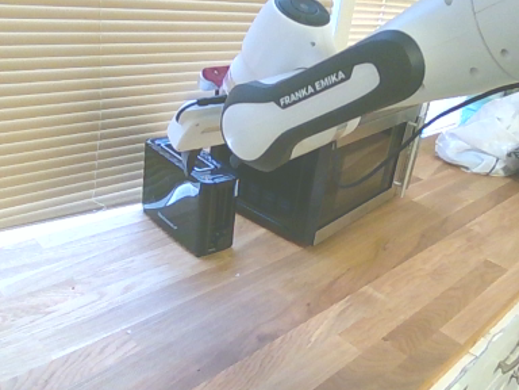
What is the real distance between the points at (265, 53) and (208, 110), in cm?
12.5
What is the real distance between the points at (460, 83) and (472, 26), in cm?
4.9
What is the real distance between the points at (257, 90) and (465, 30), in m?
0.215
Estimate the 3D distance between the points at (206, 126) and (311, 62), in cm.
18.4
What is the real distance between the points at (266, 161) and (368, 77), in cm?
15.6
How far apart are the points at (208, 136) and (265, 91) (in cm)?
22.0
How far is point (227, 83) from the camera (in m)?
0.694
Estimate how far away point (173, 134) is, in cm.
72.3
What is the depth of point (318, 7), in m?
0.621
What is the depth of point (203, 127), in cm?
71.6
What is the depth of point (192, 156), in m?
0.790
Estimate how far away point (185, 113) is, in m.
0.690
